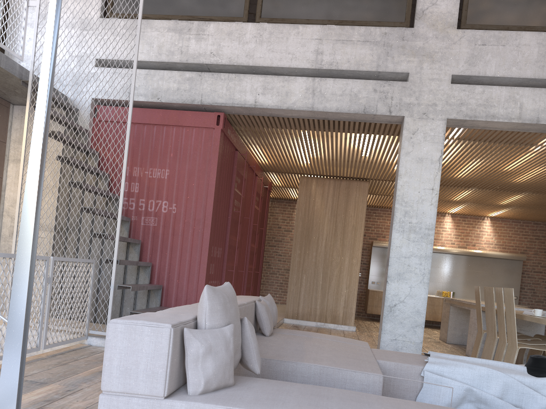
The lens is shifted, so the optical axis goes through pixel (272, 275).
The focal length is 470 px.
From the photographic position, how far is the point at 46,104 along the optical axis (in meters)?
2.60

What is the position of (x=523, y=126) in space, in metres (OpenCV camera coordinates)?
(3.18, -1.88, 5.93)

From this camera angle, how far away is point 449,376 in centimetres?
385

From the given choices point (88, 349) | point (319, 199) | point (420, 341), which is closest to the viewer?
point (88, 349)

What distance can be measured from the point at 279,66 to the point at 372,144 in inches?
80.0

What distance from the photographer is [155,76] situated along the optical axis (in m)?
6.47

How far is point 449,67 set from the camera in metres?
5.93

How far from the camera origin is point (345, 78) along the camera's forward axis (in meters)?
6.36

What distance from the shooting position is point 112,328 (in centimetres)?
225

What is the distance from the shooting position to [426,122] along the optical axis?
5966mm

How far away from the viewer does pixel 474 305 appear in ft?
25.8

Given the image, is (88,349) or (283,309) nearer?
(88,349)

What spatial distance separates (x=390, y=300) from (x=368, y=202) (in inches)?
292

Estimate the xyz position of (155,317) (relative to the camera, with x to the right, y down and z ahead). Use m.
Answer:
(-0.61, 0.22, 2.43)

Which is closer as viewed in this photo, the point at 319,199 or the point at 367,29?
the point at 367,29

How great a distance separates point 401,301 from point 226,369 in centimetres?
402

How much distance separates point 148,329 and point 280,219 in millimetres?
12118

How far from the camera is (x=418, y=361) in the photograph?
4072mm

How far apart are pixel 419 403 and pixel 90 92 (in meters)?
6.18

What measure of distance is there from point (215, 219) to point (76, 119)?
242cm

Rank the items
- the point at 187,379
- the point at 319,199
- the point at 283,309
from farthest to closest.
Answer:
1. the point at 283,309
2. the point at 319,199
3. the point at 187,379

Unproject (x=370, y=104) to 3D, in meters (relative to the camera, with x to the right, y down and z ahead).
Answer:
(1.27, -2.22, 6.07)

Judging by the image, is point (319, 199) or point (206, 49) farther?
point (319, 199)
